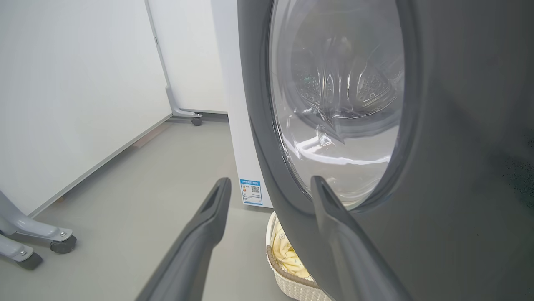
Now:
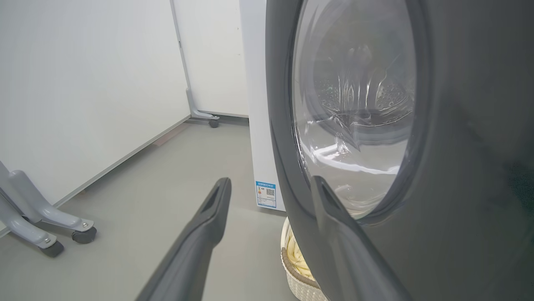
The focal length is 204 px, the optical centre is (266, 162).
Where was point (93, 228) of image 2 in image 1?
[72, 237]
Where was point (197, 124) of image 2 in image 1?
[179, 123]
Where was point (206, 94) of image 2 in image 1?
[187, 92]
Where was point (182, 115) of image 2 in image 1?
[163, 114]
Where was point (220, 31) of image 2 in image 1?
[197, 25]
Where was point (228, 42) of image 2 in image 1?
[207, 37]
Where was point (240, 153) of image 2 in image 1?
[224, 151]
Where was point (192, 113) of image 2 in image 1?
[173, 112]
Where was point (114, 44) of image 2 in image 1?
[84, 42]
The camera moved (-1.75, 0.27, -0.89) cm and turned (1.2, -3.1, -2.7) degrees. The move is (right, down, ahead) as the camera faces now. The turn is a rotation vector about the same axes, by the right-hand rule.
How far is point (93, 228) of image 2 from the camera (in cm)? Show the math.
Match in image 1: (72, 237)
Lens distortion: too large to triangulate
Depth by eye ≈ 65.1 cm
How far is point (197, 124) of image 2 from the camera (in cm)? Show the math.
Match in image 1: (179, 123)
Lens distortion: small
With the camera's turn undone = (179, 123) rotated by (-1.2, 3.1, 2.7) degrees = (194, 124)
Parallax in x = 194 - 197 = -3 px, too small to triangulate
Depth by eye ≈ 142.7 cm
